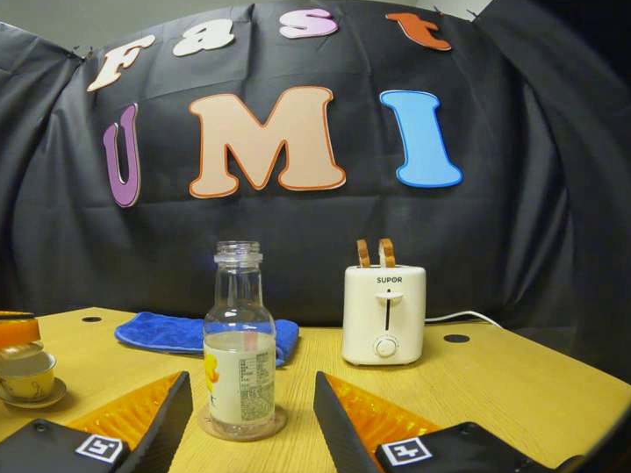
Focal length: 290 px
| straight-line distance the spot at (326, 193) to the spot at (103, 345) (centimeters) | 56.4 |
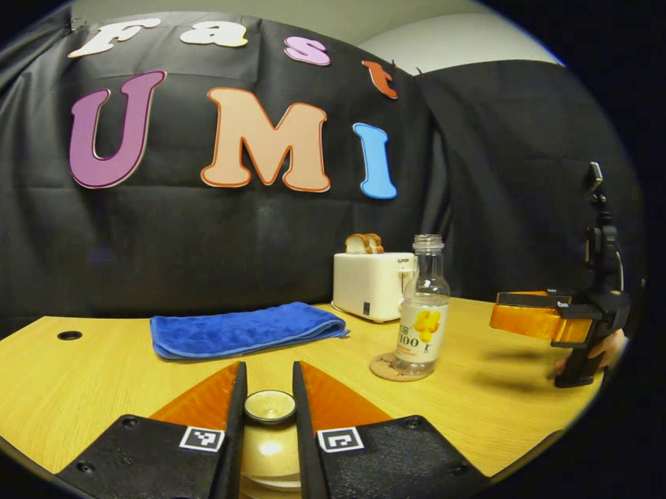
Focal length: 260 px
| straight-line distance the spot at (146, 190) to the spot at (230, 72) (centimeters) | 45.8 |
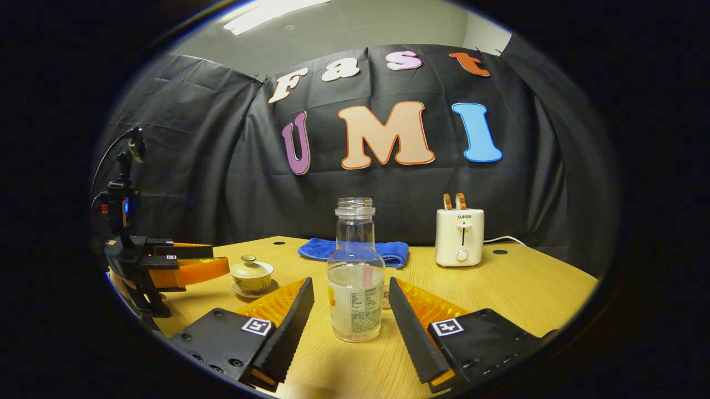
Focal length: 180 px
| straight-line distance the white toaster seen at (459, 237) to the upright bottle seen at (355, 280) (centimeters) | 31.5 |
